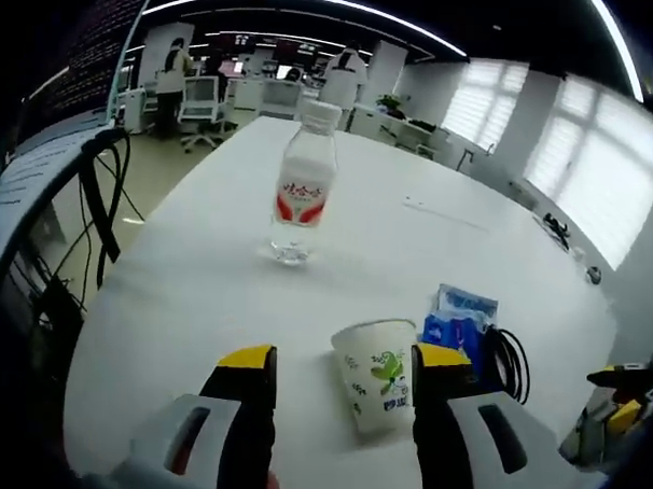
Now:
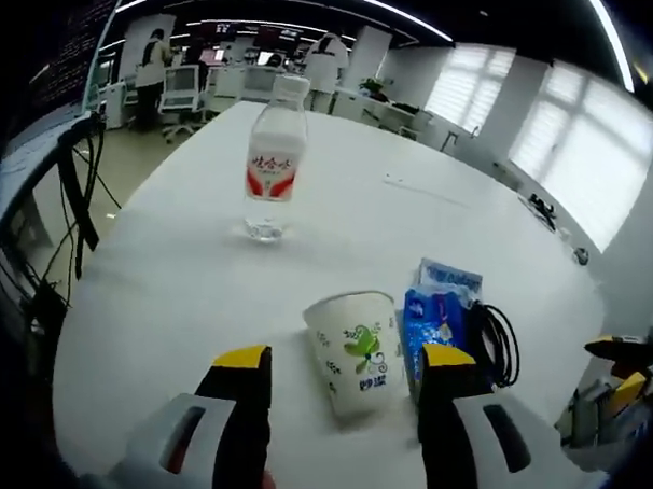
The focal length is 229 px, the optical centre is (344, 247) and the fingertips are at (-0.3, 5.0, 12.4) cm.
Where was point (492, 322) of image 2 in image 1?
[506, 346]
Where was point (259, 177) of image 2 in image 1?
[289, 203]
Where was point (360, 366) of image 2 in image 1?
[384, 389]
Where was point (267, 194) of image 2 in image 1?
[297, 219]
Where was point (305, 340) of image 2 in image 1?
[331, 362]
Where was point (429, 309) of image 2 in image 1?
[447, 333]
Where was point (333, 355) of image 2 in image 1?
[360, 378]
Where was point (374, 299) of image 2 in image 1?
[400, 327]
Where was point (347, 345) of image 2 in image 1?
[374, 369]
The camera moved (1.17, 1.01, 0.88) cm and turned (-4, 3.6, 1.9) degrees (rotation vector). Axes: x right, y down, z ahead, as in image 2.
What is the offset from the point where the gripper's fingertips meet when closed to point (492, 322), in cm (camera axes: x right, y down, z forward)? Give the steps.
In image 1: (506, 346)
Lens distortion: too large to triangulate
Depth ≈ 23.7 cm
Right of the camera ≈ 19.1 cm
Down from the camera ≈ 9.6 cm
Offset = (right, down, depth) - fingertips = (19.1, 9.6, 23.7) - (-0.3, 5.0, 12.4) = (19.4, 4.6, 11.3) cm
Is that point where the fingertips would close? no
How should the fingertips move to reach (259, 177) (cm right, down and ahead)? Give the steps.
In image 1: (289, 203)
Lens distortion: too large to triangulate
Depth ≈ 18.9 cm
Right of the camera ≈ -7.7 cm
Down from the camera ≈ -6.3 cm
Offset = (right, down, depth) - fingertips = (-7.7, -6.3, 18.9) - (-0.3, 5.0, 12.4) = (-7.4, -11.3, 6.5) cm
Is that point where the fingertips would close? no
